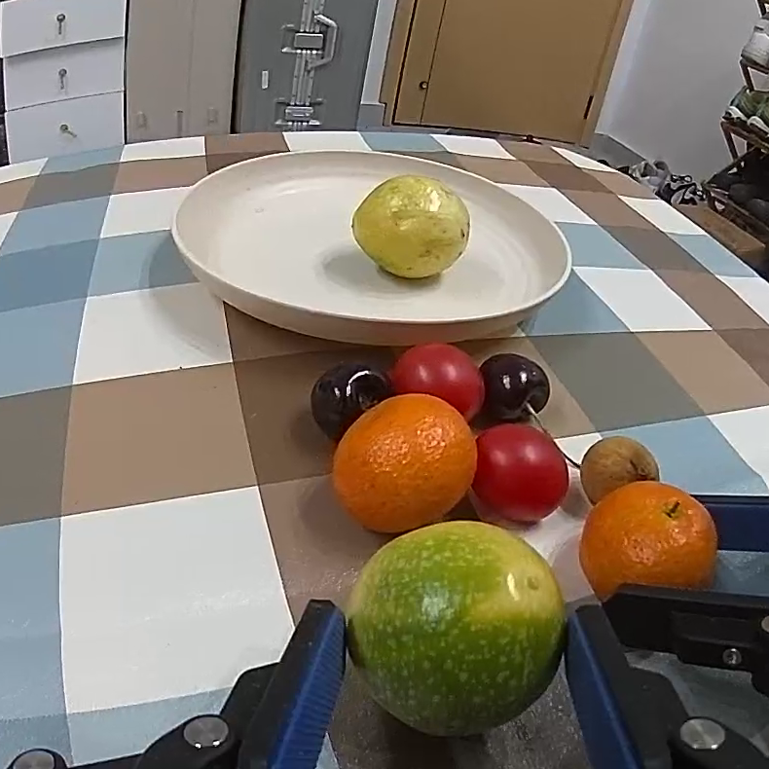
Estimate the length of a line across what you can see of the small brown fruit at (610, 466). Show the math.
Actual size ≈ 2.5 cm
Edge pixels: (581, 478), (649, 452)
Apparent size = √((649 - 581)² + (478 - 452)²) = 73 px
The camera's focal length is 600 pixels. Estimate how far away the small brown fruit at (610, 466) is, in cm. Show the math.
Distance = focal length × actual size / apparent size = 600 × 2.5 / 73 = 20.5 cm
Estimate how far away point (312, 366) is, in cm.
22.6
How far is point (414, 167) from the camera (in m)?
0.34
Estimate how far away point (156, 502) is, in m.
0.17
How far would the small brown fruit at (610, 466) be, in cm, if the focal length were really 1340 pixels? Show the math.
Distance = focal length × actual size / apparent size = 1340 × 2.5 / 73 = 45.9 cm
